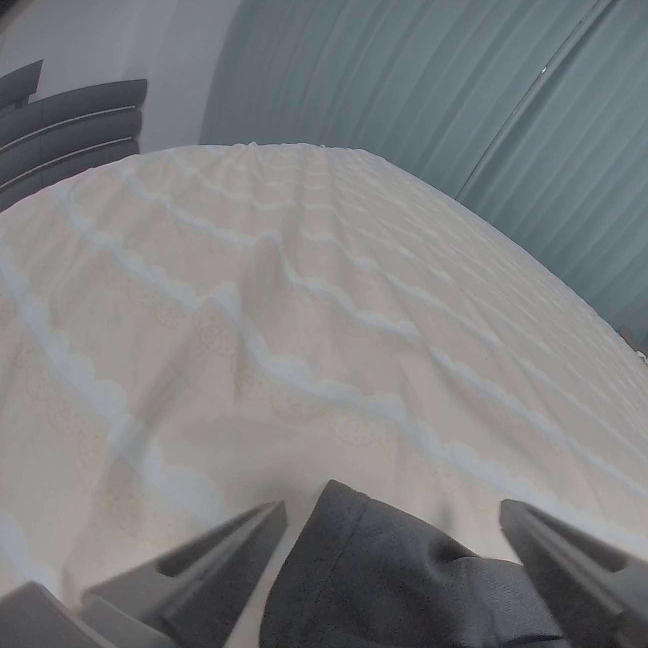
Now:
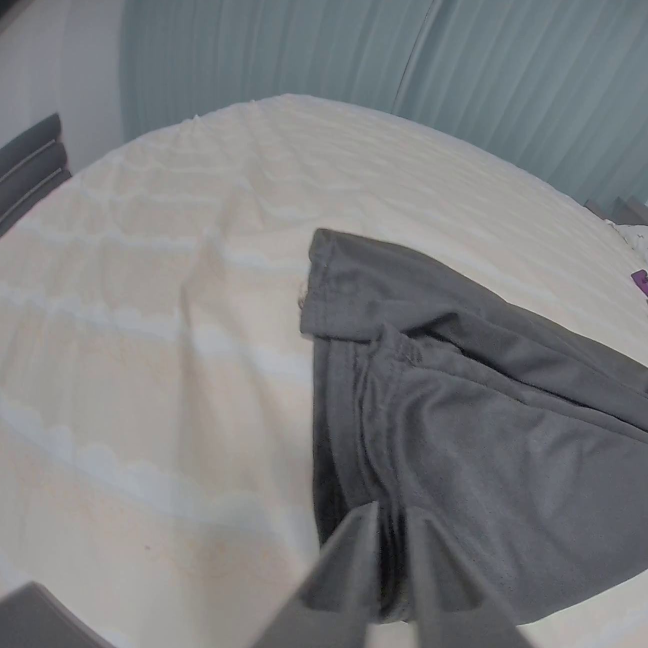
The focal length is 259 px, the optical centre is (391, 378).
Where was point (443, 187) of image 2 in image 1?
[507, 329]
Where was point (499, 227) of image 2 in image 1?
[561, 402]
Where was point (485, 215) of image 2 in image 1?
[548, 380]
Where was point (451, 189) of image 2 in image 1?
[515, 332]
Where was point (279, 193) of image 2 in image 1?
[289, 315]
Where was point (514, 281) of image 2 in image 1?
[571, 515]
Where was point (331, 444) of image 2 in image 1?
moved
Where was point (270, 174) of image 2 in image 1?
[293, 266]
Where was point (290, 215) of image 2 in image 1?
[289, 378]
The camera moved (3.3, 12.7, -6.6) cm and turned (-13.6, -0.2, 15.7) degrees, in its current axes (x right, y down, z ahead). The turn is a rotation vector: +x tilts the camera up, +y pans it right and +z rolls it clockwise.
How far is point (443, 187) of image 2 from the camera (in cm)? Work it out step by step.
In image 1: (507, 329)
Lens distortion: too large to triangulate
Depth ≈ 33.7 cm
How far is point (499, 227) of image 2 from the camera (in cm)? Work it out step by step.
In image 1: (561, 402)
Lens distortion: too large to triangulate
Depth ≈ 31.8 cm
